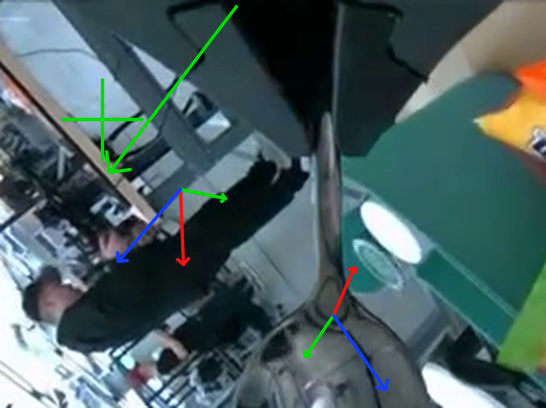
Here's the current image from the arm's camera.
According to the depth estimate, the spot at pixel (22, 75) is 2.46 metres from the camera.
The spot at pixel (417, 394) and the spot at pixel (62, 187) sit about 2.99 metres from each other.
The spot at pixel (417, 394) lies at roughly 0.10 metres from the camera.
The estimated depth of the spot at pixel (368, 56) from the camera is 0.07 metres.
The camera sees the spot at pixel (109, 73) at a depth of 2.76 metres.
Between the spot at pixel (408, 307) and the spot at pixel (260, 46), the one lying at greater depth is the spot at pixel (408, 307).
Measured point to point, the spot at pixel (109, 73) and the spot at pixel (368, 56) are 2.81 metres apart.
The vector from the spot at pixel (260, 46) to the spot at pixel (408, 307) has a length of 3.56 metres.
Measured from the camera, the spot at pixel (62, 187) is 2.95 metres away.
